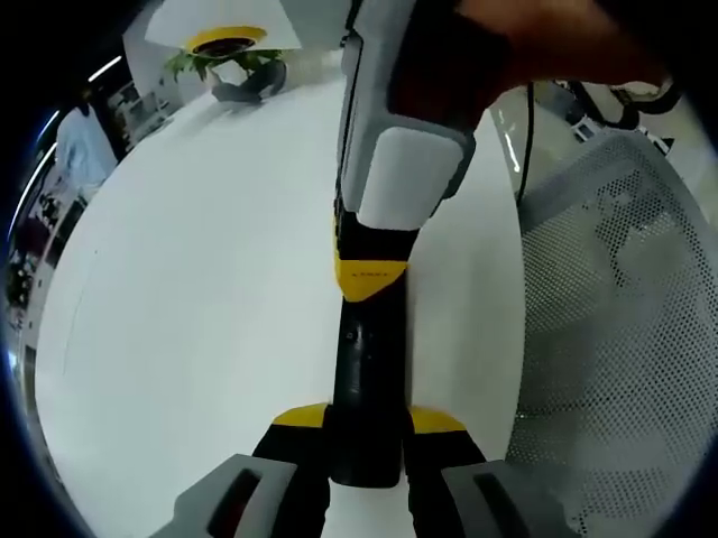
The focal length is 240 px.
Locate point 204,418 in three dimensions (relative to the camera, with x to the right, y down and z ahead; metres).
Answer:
(-0.115, 0.091, 0.116)

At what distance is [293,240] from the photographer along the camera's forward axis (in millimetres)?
174

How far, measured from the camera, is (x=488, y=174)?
210mm

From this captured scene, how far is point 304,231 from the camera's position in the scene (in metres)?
0.178

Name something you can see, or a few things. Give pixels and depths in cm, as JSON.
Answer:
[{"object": "wide white table", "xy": [202, 314], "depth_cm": 14.9}]

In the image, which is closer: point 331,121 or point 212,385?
point 212,385

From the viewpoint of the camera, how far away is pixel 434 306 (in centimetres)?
14.9

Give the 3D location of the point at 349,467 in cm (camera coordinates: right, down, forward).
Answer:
(-1.0, 8.4, 8.7)

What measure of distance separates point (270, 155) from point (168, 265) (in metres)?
0.168

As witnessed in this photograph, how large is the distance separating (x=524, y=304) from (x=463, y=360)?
65 mm

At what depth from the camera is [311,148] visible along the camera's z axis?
23.2cm

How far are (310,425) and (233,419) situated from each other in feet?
0.260

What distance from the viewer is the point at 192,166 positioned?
0.801 ft

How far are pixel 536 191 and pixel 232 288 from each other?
0.280 metres

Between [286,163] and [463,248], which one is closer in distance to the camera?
[463,248]

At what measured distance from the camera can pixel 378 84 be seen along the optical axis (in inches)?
1.36

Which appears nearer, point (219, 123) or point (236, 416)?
point (236, 416)

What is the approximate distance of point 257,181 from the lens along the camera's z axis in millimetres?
210
